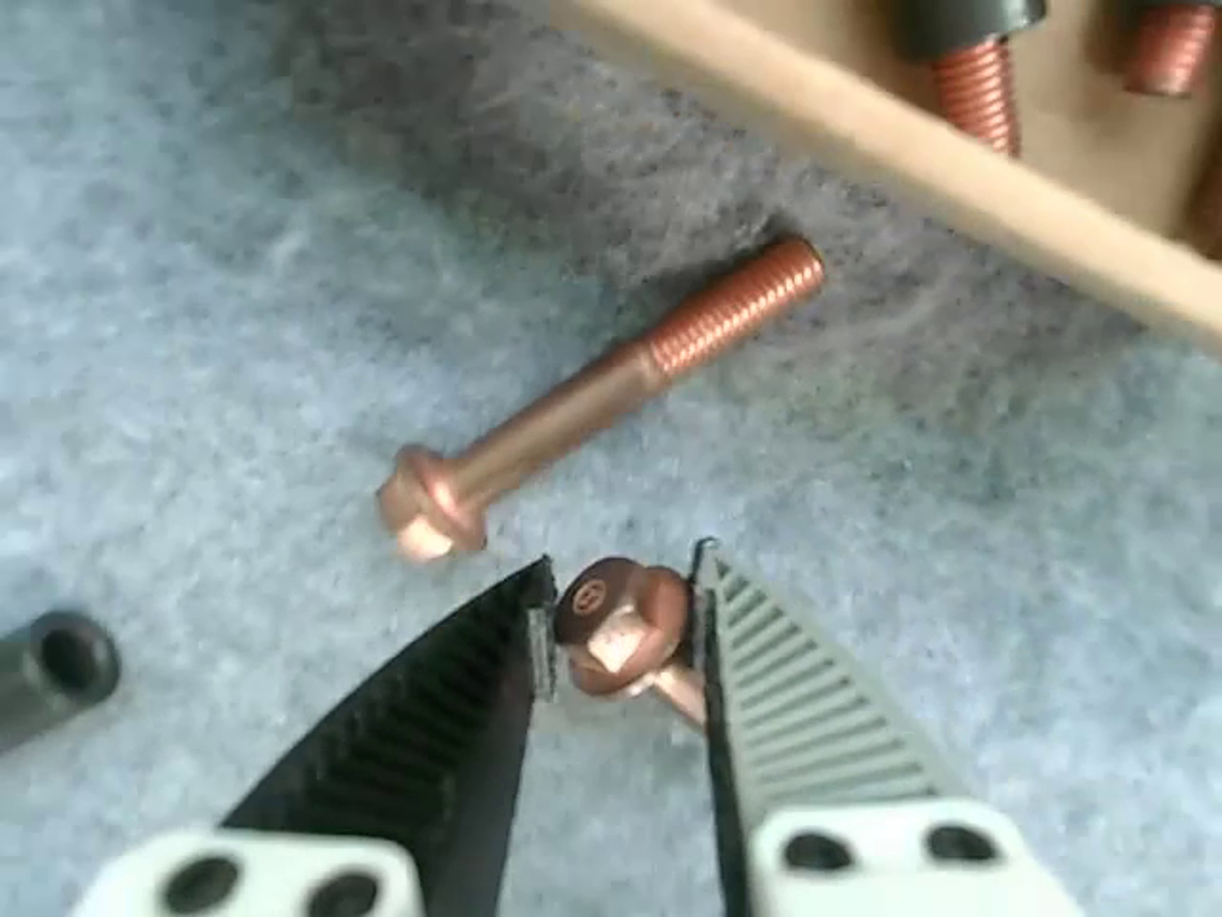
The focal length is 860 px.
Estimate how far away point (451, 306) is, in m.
0.129
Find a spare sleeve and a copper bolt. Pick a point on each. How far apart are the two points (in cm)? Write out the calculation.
Spare sleeve: pixel (48, 669), depth ≈ 13.7 cm
Copper bolt: pixel (615, 629), depth ≈ 11.1 cm
Difference in the image plane ≈ 9.0 cm
Depth difference = 13.7 - 11.1 = 2.6 cm
Straight-line distance = √(difference in the image plane² + depth difference²) = √(9.0² + 2.6²) = 9.4 cm
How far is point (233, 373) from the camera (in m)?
0.132
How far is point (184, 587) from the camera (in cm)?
14.6
